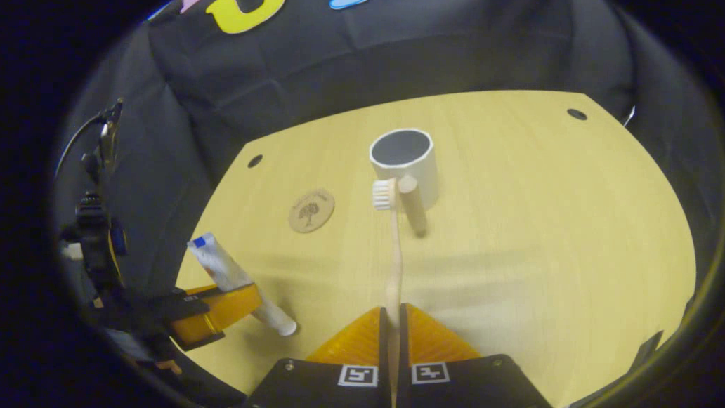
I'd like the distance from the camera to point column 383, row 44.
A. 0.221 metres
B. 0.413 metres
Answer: B
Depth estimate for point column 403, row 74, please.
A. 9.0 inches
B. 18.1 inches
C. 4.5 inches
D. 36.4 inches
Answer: B
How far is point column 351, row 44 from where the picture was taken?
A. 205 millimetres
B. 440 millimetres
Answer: B
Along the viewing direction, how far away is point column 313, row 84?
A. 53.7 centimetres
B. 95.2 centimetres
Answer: A
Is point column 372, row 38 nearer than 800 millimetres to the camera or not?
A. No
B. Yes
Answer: B
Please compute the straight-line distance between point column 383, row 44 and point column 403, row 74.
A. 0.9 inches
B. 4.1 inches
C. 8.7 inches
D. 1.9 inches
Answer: B
